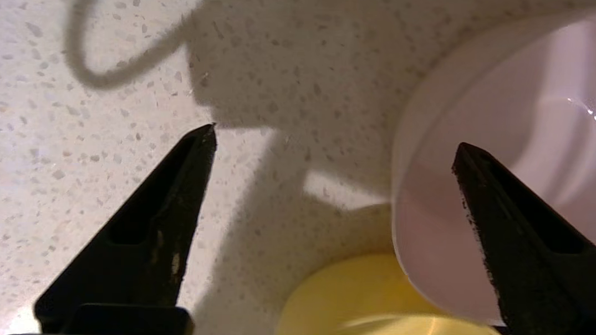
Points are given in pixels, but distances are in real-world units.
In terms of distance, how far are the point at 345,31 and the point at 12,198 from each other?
0.169m

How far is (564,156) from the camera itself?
0.527 feet

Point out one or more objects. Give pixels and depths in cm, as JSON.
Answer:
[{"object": "yellow bowl", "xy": [368, 310], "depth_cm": 16.0}, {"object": "pink bowl", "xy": [529, 138], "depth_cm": 16.1}]

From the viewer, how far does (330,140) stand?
0.523ft

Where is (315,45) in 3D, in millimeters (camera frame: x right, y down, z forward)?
(7, -48, 141)

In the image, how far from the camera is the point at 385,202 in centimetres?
17.6

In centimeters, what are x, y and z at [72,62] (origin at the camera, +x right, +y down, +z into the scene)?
(-8.8, -4.1, 14.0)

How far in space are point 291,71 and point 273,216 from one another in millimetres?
72

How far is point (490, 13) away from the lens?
0.136 meters

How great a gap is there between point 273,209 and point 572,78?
0.472 ft

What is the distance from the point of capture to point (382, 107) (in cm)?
15.3

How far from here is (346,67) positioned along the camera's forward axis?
0.476 feet

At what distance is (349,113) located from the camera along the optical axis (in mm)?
154

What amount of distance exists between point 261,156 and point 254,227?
41 mm

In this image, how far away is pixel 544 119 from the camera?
0.159 meters
